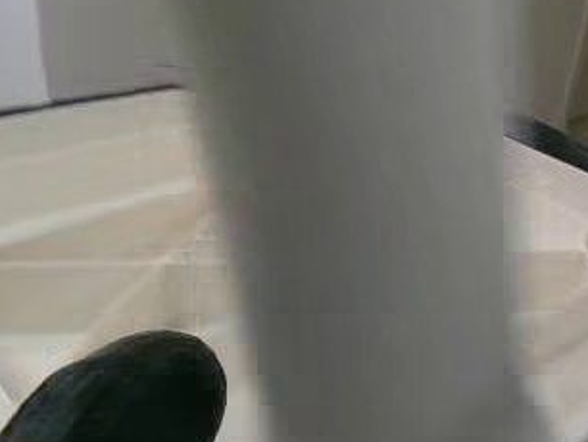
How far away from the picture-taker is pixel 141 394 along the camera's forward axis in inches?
3.25

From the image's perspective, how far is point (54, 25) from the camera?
1068 millimetres

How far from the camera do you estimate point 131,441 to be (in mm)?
77

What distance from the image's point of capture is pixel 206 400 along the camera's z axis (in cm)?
9.3
